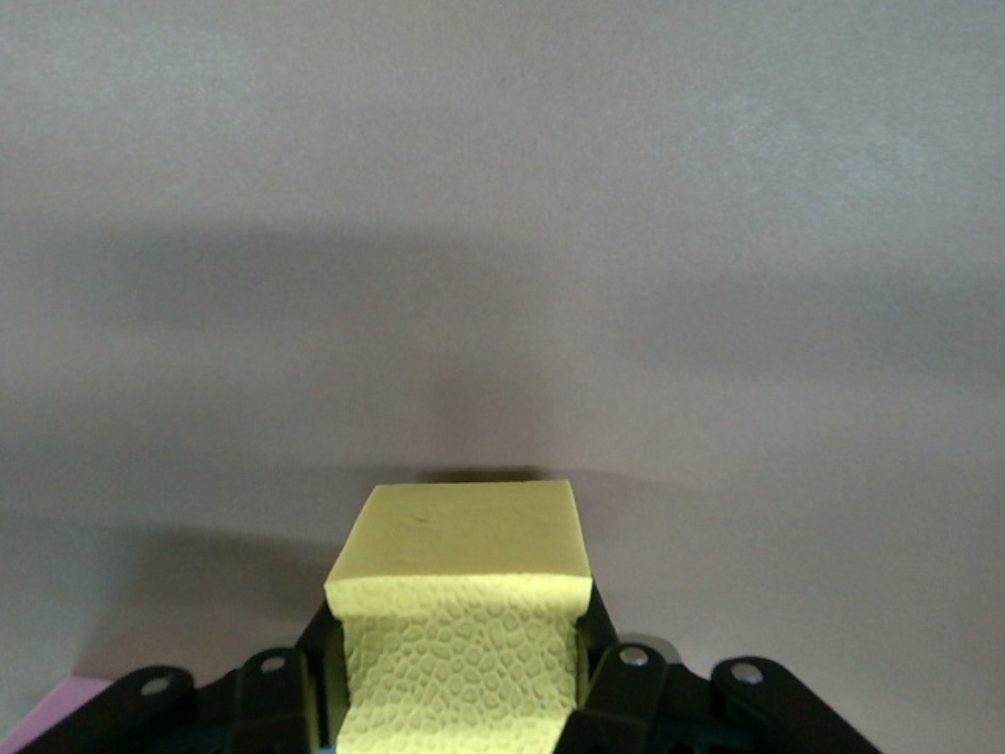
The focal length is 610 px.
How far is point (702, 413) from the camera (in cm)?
19.4
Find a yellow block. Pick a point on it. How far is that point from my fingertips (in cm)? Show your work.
Where the fingertips would meet: at (466, 600), depth: about 16.4 cm
Yellow block: at (459, 581), depth: about 12.7 cm
Forward = object depth - fingertip depth = 12.7 - 16.4 = -3.7 cm
Right of the fingertips: about 0.1 cm
Down from the fingertips: about -1.7 cm
Straight-line distance = sqrt(forward^2 + right^2 + down^2) = sqrt((-3.7)^2 + 0.1^2 + (-1.7)^2) = 4.1 cm
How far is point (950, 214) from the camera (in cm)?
17.5
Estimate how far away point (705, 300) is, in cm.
18.5
